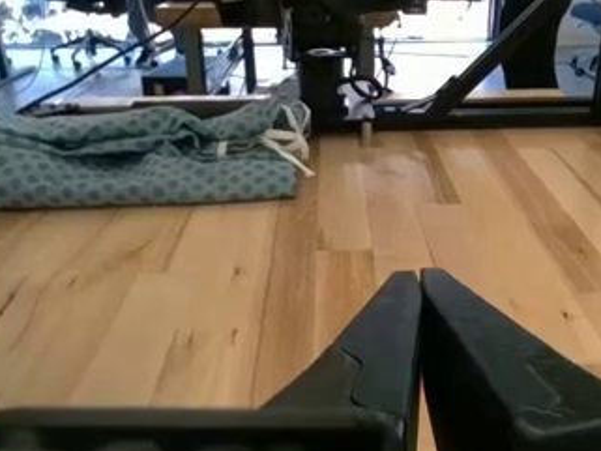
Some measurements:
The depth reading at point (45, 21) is 3.933 metres.
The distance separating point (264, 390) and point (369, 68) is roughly 0.493 metres.
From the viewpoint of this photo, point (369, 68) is 0.737 metres away.
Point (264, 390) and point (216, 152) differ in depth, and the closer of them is point (264, 390).
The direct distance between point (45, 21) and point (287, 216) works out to 3.953 metres.
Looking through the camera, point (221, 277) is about 0.459 metres away.
